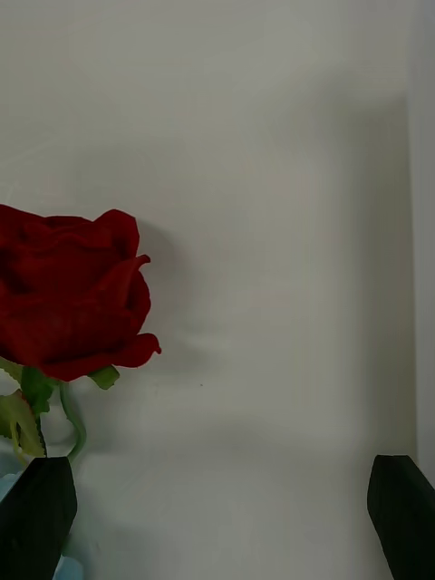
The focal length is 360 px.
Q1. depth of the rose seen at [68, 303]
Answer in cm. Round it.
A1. 13 centimeters.

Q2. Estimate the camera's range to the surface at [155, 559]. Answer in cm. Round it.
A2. 21 centimeters.

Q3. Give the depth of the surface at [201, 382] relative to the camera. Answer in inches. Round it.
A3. 7 inches.

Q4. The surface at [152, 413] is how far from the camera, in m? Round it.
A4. 0.20 meters.

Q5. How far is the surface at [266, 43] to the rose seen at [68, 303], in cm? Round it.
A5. 14 centimeters.

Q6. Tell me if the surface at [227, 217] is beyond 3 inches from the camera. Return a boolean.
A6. True

